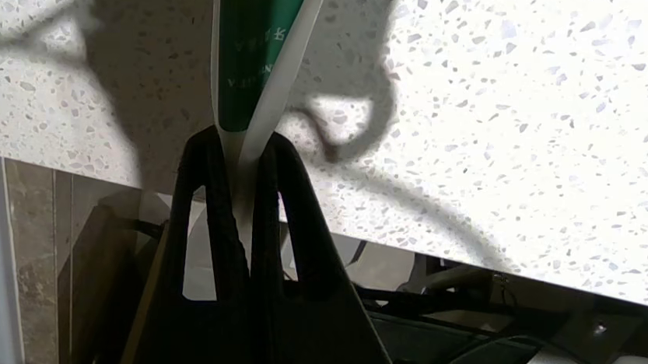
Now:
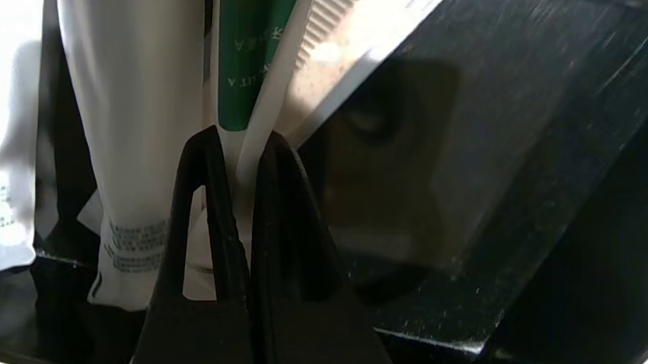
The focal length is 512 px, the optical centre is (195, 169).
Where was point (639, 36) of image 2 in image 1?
out of view
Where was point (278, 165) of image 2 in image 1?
on the gripper
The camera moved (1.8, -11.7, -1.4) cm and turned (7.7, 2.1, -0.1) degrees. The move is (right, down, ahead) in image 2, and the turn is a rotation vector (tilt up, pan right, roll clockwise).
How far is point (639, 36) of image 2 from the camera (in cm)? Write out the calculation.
In image 1: out of view, so can't triangulate
Estimated depth: about 12.4 cm
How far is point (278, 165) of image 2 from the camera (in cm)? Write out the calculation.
In image 1: it moves with the camera, so can't triangulate
Estimated depth: about 12.0 cm
